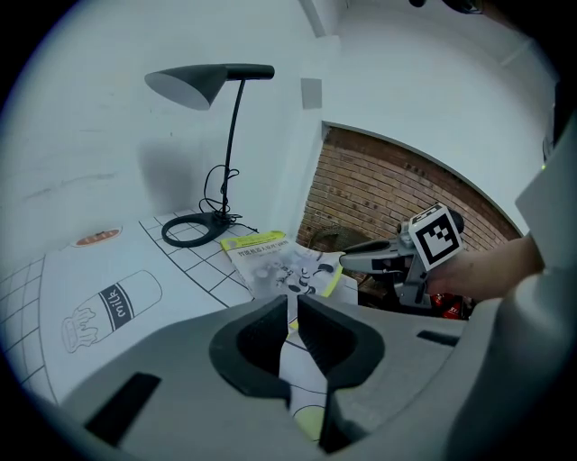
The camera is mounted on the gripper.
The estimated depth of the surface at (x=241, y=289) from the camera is 23 cm.
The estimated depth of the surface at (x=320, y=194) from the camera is 120 cm.
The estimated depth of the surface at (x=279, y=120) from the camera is 71 cm.
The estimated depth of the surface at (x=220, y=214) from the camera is 41 cm.
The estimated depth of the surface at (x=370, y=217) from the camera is 107 cm.
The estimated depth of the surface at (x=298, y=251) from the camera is 36 cm.
